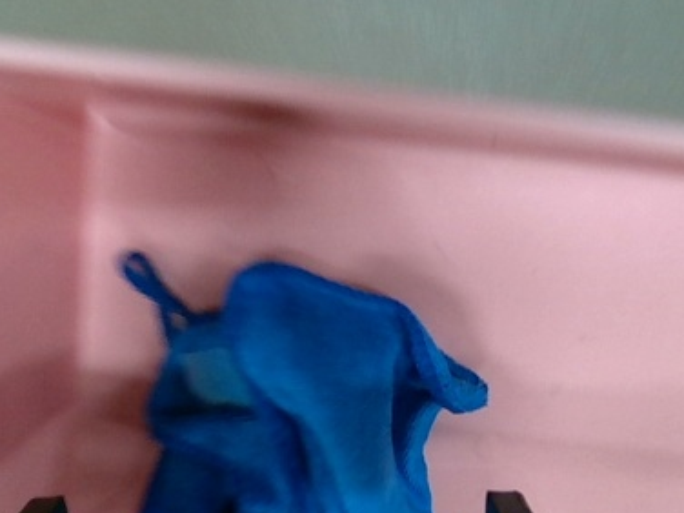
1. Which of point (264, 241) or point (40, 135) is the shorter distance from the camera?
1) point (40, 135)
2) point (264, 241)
1
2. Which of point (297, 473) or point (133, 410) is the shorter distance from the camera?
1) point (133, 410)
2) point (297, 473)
2
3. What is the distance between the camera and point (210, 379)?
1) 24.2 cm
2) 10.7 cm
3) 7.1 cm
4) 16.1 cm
1
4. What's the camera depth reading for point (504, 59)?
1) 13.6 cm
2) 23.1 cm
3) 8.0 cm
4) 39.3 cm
2
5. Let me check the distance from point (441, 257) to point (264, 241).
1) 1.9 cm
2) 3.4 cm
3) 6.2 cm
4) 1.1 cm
3
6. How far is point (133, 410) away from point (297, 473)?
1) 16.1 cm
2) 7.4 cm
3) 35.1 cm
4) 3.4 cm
2
